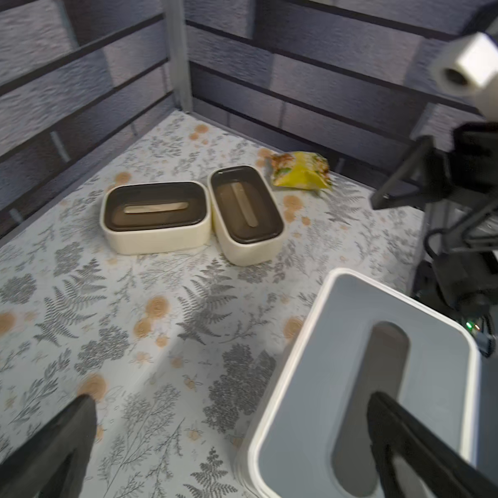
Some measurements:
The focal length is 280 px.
1. What is the up/down distance the TCP must travel in the tool frame to align with the grey lid near <316, 459>? Reply in plain English.
Looks like 4.2 inches down.
2. What left-right shift would put the TCP in line with the grey lid near <316, 459>? Reply in plain English.
2.2 inches to the right, more or less.
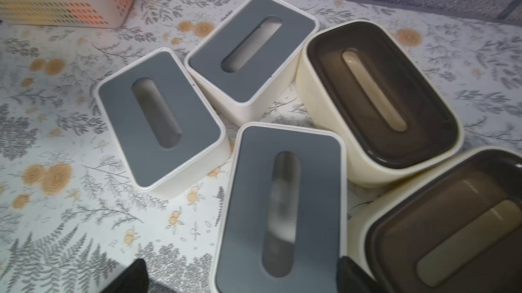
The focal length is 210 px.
3. What left-right shift would put the TCP in line with the grey lid near <154, 160>? Reply in plain English.
4.1 inches to the left, more or less.
